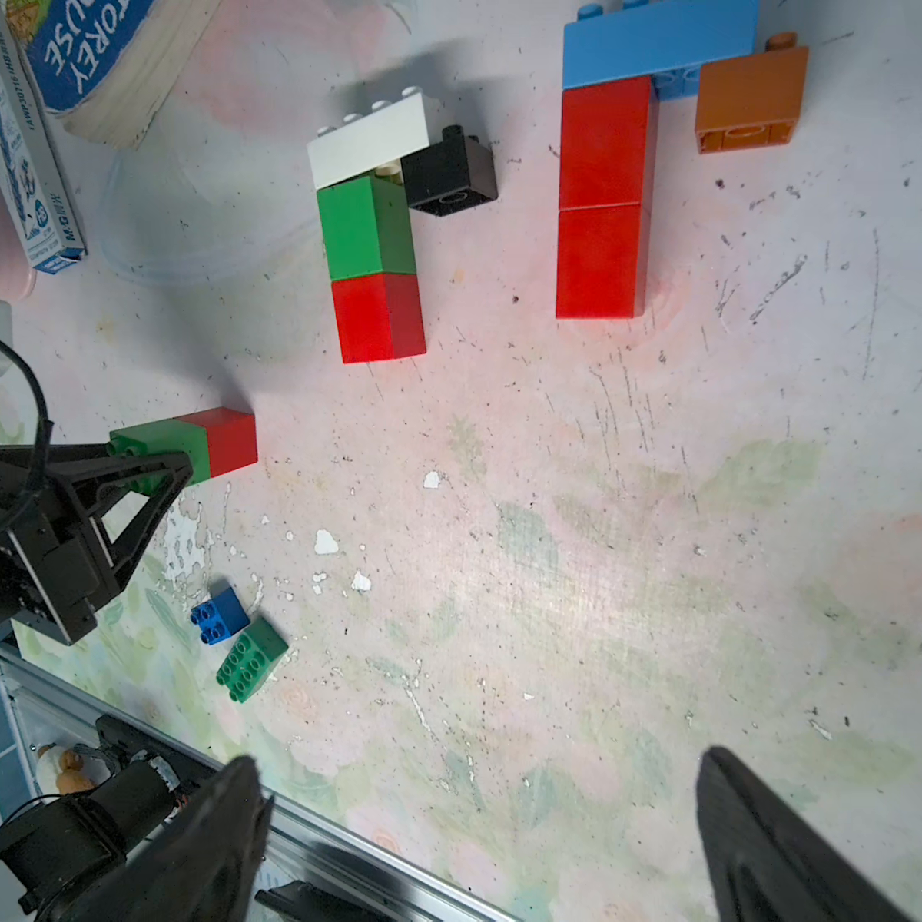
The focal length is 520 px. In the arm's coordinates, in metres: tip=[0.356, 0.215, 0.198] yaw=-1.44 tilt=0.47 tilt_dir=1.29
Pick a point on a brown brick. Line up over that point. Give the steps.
Brown brick: at (754, 101)
Going straight down, the gripper lands at: (630, 484)
Error right in the picture ≈ 0.034 m
Error up in the picture ≈ 0.140 m
Picture right, in the arm's axes = (cos(yaw), sin(yaw)) = (cos(-1.44), sin(-1.44)) = (0.130, -0.991)
Picture up, in the arm's axes = (-sin(yaw), cos(yaw)) = (0.991, 0.130)
Move = error right · picture right + error up · picture up = 0.034 · (0.130, -0.991) + 0.140 · (0.991, 0.130) = (0.143, -0.015) m
Target = tip + move = (0.356, 0.215) + (0.143, -0.015) = (0.499, 0.200) m
Length of the move = √(0.143² + (-0.015)²) = 0.144 m
Lined up to begin with (within 0.02 m)? 0.144 ≥ 0.02, so no
